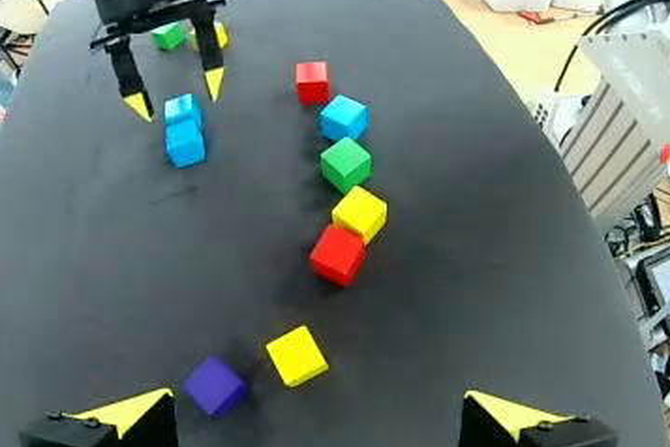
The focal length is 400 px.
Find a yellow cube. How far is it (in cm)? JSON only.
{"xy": [295, 355], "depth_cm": 25.8}
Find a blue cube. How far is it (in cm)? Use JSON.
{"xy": [346, 117], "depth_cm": 33.0}
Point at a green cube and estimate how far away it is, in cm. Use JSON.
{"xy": [346, 160], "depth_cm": 31.3}
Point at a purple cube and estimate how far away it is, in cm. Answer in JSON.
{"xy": [213, 384], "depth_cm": 25.4}
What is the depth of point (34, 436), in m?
0.06
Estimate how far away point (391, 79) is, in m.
0.38
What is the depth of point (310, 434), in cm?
26.1
